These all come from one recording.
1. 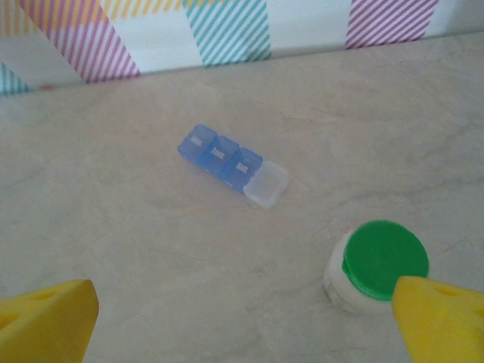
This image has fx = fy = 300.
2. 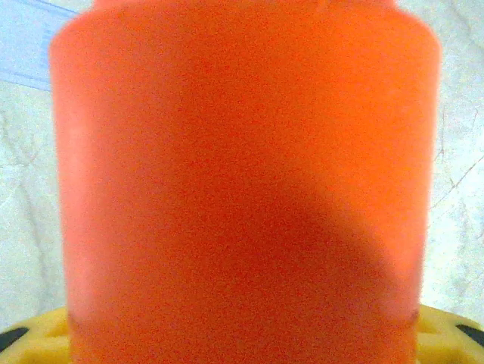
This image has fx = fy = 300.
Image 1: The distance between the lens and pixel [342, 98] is 12.8 inches.
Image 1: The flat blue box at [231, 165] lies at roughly 11.3 inches from the camera.
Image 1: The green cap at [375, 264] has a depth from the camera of 6.0 inches.
